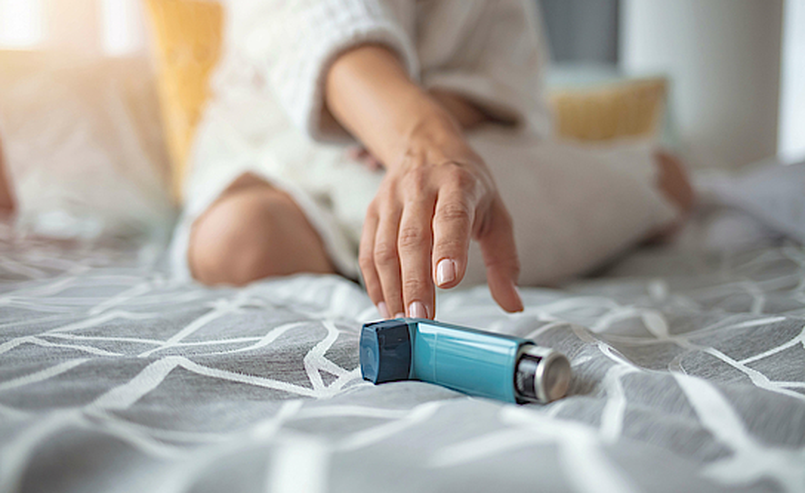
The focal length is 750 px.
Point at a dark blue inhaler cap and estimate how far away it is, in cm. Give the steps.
Position in the image: (385, 351)
Endpoints: (382, 382), (388, 320)
Span in pixels = √((388 − 382)² + (382 − 320)²) = 62 px
Real span ≈ 2.9 cm
Distance = focal length × real span / span in pixels = 750 × 2.9 / 62 = 35.1 cm
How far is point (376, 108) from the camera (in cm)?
50.2
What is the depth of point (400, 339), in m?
0.351
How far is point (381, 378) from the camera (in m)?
0.352
